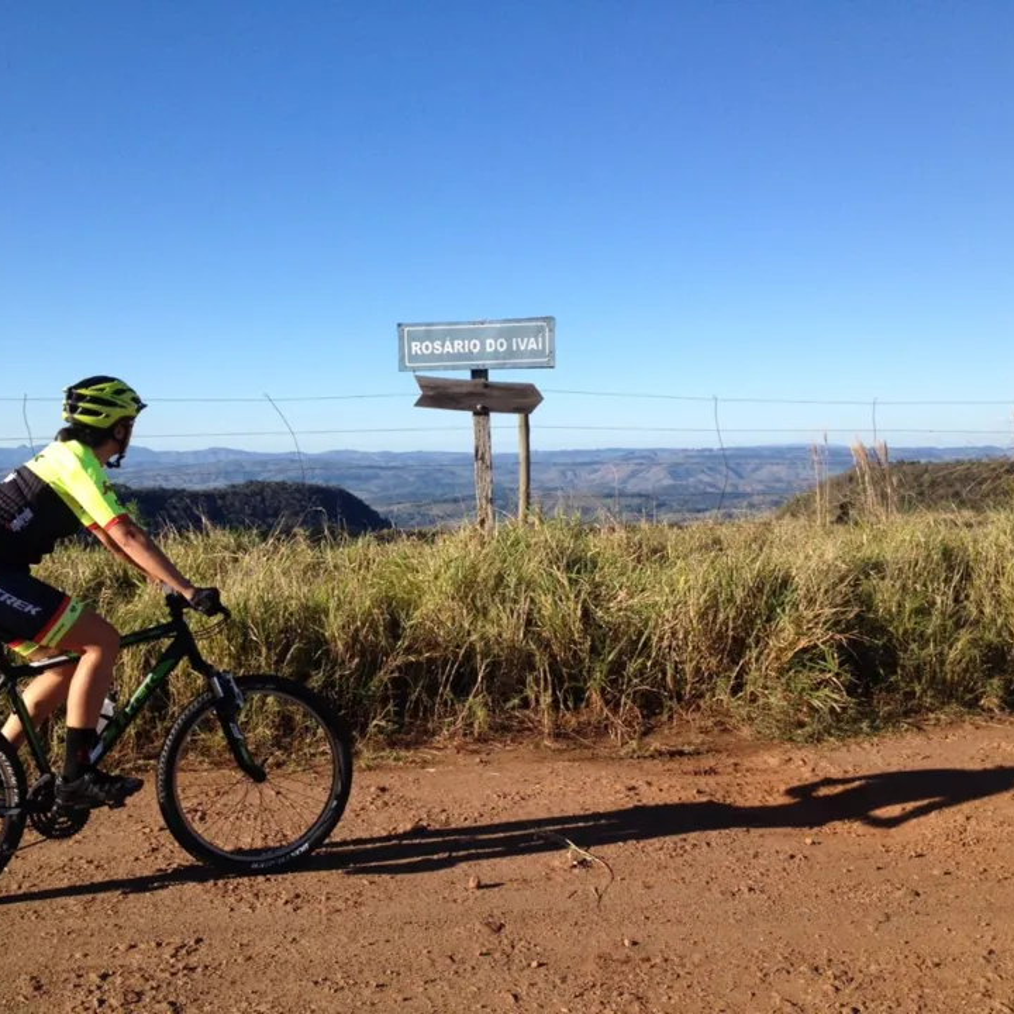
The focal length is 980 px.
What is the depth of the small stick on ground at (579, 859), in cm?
399.2
